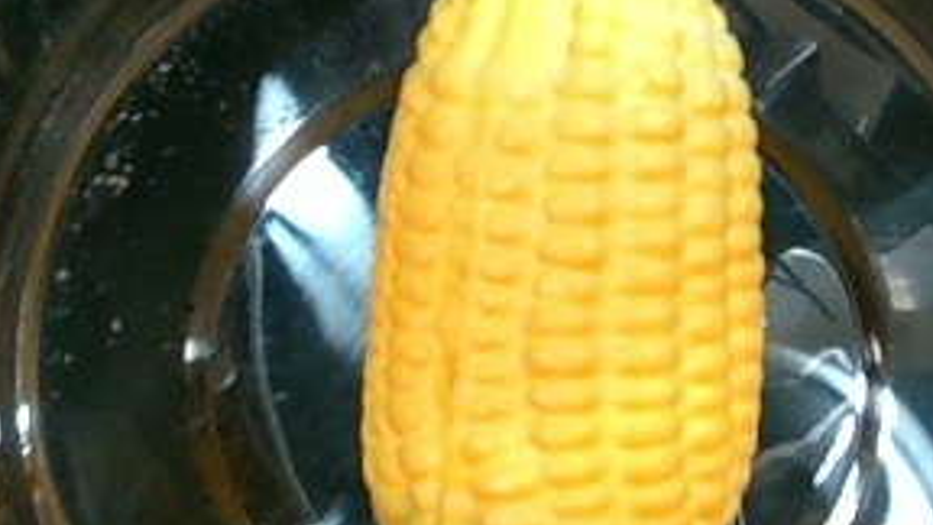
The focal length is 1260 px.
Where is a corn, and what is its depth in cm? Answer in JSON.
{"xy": [565, 338], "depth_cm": 13.4}
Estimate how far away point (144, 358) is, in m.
0.24
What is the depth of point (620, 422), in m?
0.14
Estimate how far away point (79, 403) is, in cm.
22.7
